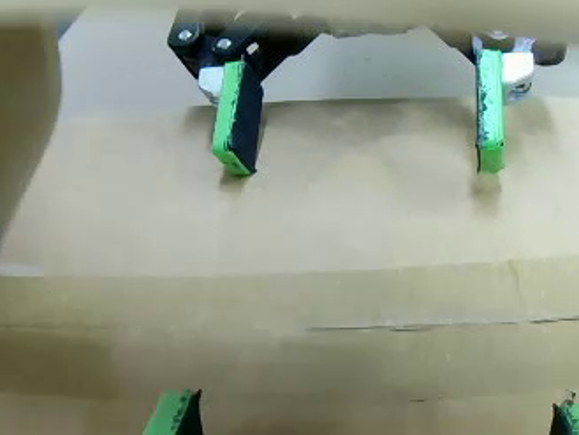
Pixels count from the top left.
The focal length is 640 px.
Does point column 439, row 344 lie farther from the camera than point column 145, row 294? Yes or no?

No.

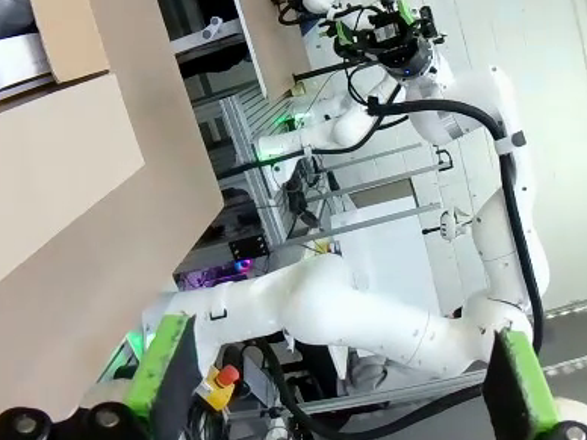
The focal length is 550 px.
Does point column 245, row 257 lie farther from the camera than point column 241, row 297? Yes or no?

Yes.

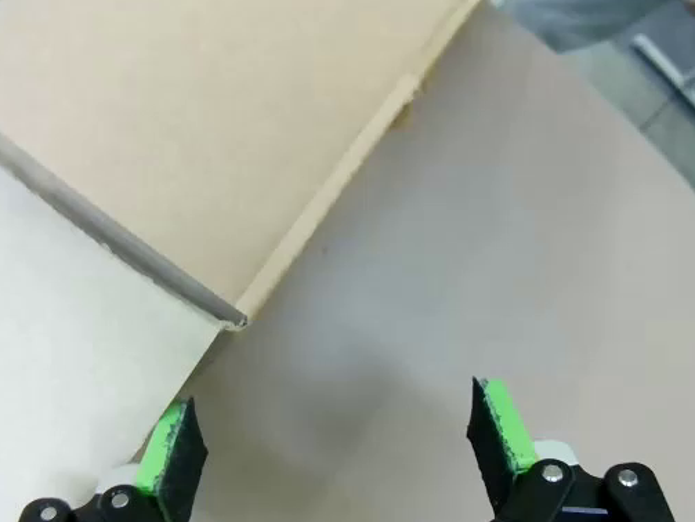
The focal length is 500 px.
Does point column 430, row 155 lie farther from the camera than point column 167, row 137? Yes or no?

Yes.

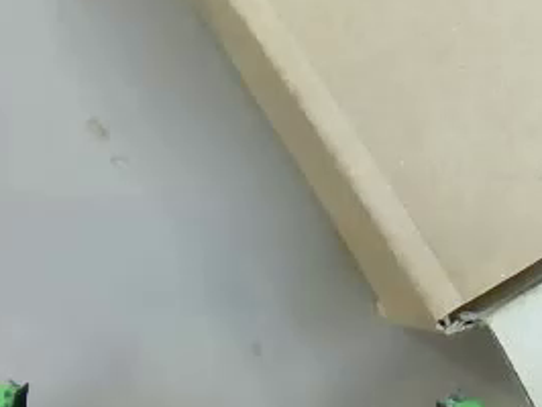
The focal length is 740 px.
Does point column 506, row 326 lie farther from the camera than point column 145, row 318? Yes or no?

No.

